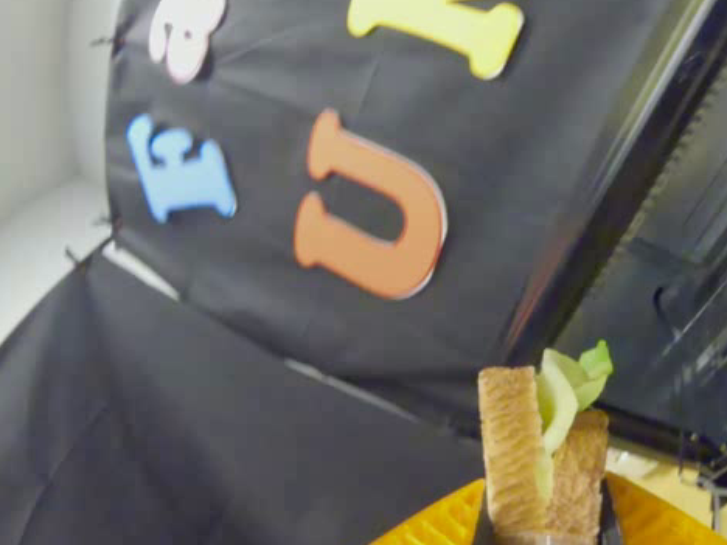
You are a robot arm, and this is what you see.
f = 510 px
> Of the surface at (x=538, y=44) and the sandwich near (x=544, y=492), which is a longer way from the camera? Use a full sentence.
For the surface at (x=538, y=44) versus the sandwich near (x=544, y=492), the deeper object is the surface at (x=538, y=44).
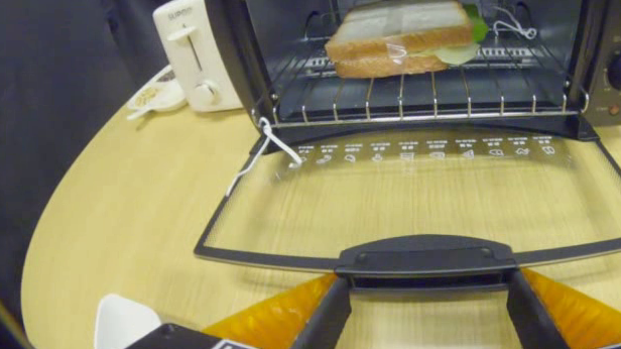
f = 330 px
> Of the white pop-up toaster near (x=194, y=49) and the small dish near (x=155, y=95), which is a longer way from the camera? Use a full sentence.
For the white pop-up toaster near (x=194, y=49) versus the small dish near (x=155, y=95), the deeper object is the small dish.
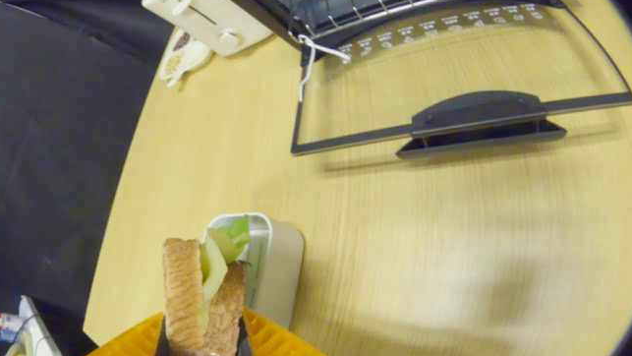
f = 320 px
> Of the surface at (x=34, y=65) and the pale wood-grain tabletop near (x=451, y=263), which is a longer way from the camera? Use a full sentence.
For the surface at (x=34, y=65) versus the pale wood-grain tabletop near (x=451, y=263), the deeper object is the surface at (x=34, y=65).
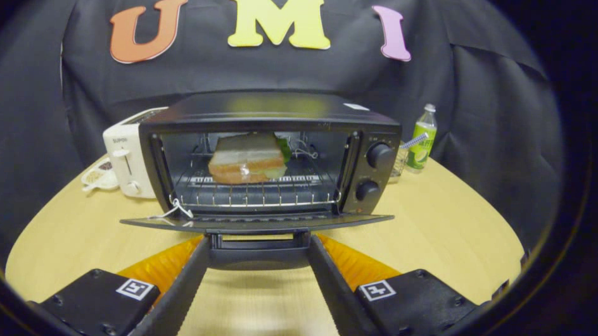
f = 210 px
> Of the surface at (x=428, y=133) and the surface at (x=201, y=298), which is a longer way from the camera? Use a full sentence.
For the surface at (x=428, y=133) versus the surface at (x=201, y=298), the deeper object is the surface at (x=428, y=133).
